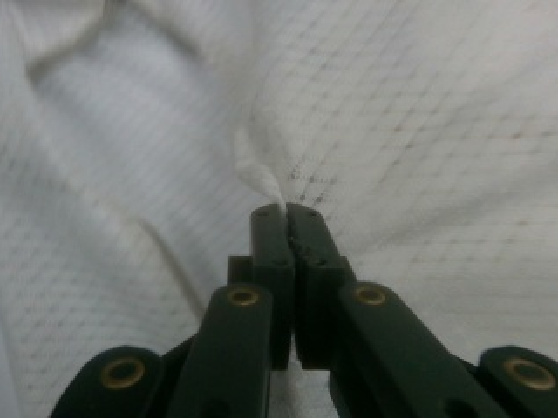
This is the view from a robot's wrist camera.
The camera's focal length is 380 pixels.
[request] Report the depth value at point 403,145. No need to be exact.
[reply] about 7 inches
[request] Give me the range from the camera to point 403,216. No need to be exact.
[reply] about 6 inches
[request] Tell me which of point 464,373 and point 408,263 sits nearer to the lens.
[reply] point 464,373
